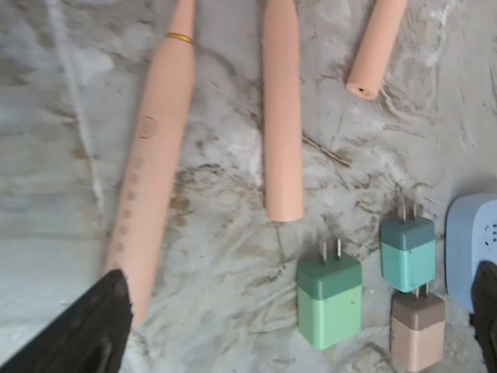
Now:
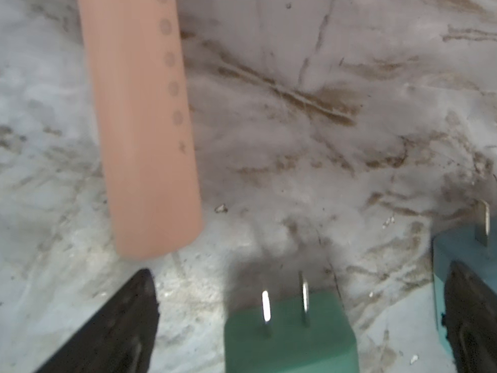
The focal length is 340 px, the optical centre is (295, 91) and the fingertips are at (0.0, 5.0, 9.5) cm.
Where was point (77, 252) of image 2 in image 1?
[238, 228]
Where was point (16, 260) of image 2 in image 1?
[212, 233]
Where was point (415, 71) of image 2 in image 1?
[373, 143]
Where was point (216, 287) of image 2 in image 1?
[293, 249]
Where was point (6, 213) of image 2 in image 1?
[211, 207]
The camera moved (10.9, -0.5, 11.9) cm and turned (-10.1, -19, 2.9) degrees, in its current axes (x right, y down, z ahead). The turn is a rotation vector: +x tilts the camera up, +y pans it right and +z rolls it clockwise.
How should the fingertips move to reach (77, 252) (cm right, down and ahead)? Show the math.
Match in image 1: (238, 228)
Lens distortion: small
Corrected for the turn = (238, 228) rotated by (10.1, 19, -2.9) degrees = (357, 162)
Disparity in x = 357 - 77 = 280 px
Pixels from centre = 357 - 295 = 62 px
Depth = (focal length × move right - pixels from centre × move ahead) / disparity = (340 × 10.9 - 62 × 11.9) / 280 = (3706 - 737.8) / 280 = 2968.2 / 280 = 10.6 cm
Right of the camera ≈ -6.8 cm
Down from the camera ≈ 4.7 cm
Offset = (right, down, depth) - fingertips = (-6.8, 4.7, 10.6) - (0.0, 5.0, 9.5) = (-6.8, -0.3, 1.1) cm
Between the fingers? no
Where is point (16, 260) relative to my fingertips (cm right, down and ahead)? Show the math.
Match in image 1: (212, 233)
Lens distortion: small
Corrected for the turn = (212, 233) rotated by (10.1, 19, -2.9) degrees = (333, 165)
Disparity in x = 333 - 16 = 317 px
Pixels from centre = 333 - 295 = 38 px
Depth = (focal length × move right - pixels from centre × move ahead) / disparity = (340 × 10.9 - 38 × 11.9) / 317 = (3706 - 452.2) / 317 = 3253.8 / 317 = 10.3 cm
Right of the camera ≈ -8.5 cm
Down from the camera ≈ 4.8 cm
Offset = (right, down, depth) - fingertips = (-8.5, 4.8, 10.3) - (0.0, 5.0, 9.5) = (-8.5, -0.2, 0.8) cm
Between the fingers? no
